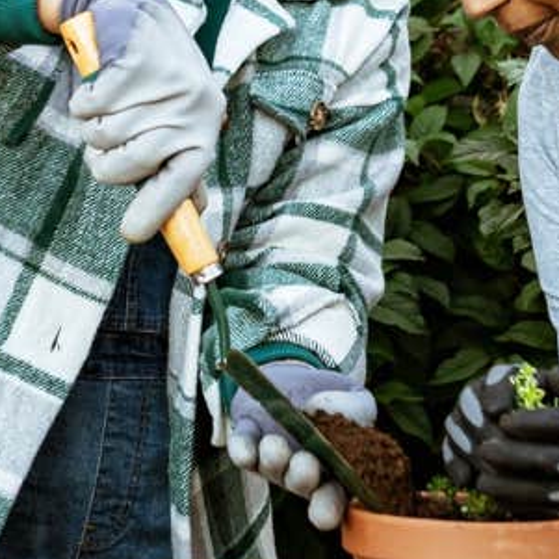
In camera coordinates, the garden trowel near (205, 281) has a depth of 1.40 m.
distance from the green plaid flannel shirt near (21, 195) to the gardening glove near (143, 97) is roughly 0.22 m
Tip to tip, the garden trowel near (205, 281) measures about 0.31 m.
